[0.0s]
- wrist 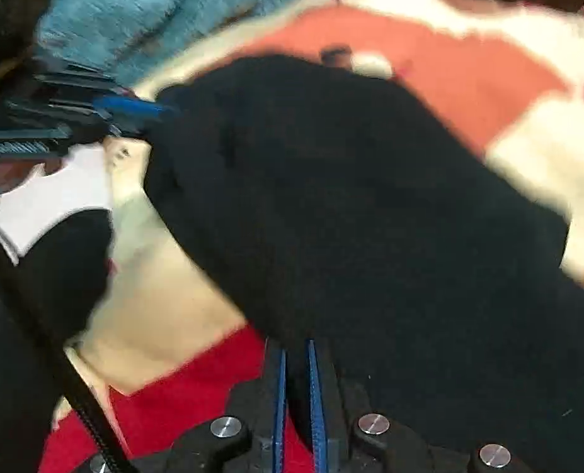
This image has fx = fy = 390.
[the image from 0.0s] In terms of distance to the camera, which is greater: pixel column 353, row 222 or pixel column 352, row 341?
Pixel column 353, row 222.
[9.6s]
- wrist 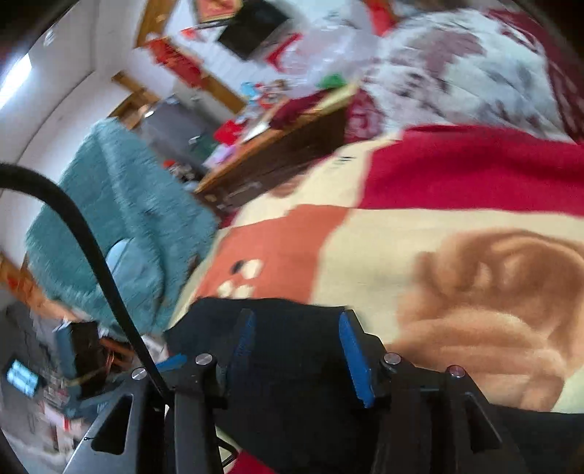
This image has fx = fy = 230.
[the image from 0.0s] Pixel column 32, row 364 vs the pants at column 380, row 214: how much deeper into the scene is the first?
1.5in.
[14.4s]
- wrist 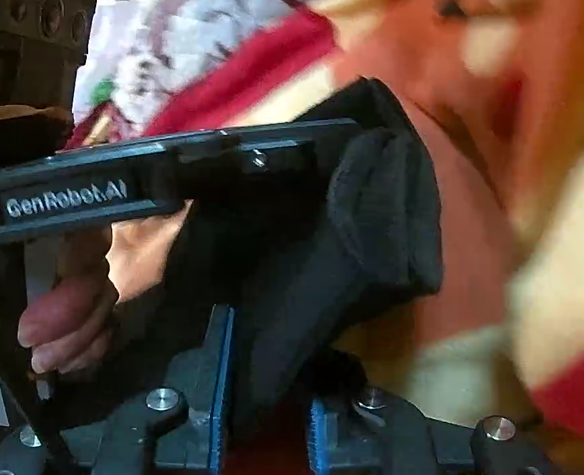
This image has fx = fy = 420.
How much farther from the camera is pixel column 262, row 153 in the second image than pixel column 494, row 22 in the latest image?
26.9in.
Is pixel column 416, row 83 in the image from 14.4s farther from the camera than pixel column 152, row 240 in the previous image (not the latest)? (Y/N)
N.
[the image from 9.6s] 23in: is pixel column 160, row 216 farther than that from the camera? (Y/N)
N.
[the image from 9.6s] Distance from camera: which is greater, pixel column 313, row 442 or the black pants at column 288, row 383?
The black pants at column 288, row 383.
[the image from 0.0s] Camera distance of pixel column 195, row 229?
7.6in.
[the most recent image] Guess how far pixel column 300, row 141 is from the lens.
4.6in.
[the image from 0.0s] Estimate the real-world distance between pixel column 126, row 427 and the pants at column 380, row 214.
6.7in.
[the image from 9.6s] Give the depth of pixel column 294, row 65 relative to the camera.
21.5in.
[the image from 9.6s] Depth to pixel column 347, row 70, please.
18.2in.
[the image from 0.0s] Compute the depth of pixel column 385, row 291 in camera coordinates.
6.2in.
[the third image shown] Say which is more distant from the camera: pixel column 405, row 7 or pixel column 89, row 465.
Pixel column 405, row 7.
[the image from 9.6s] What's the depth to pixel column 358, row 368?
3.2in.
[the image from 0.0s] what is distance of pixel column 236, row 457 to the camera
2.8in.
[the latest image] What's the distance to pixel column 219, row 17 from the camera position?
17.5in.
